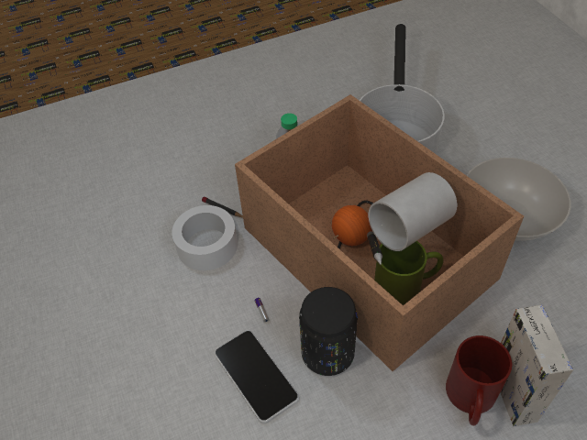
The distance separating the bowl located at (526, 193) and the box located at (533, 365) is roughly 45 cm.
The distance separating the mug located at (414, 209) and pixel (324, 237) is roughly 14 cm.
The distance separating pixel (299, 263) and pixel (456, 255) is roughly 28 cm.
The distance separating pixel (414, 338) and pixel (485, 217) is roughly 23 cm.
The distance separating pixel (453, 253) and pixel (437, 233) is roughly 5 cm.
